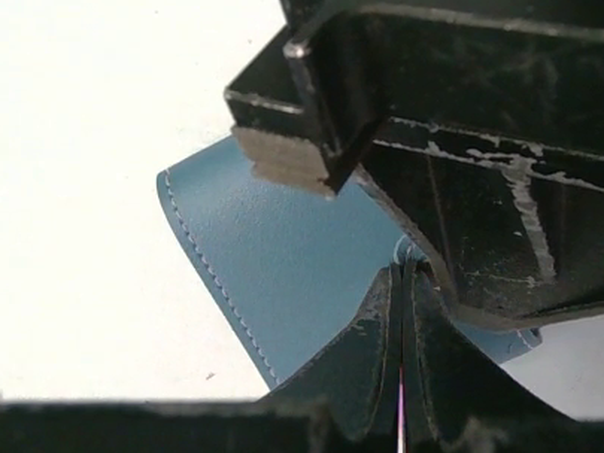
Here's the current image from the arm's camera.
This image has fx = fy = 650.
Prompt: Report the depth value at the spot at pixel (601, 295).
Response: 101 mm

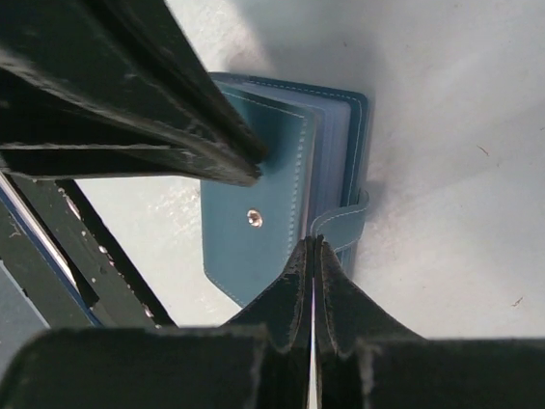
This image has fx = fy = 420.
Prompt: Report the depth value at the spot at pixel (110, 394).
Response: 32 mm

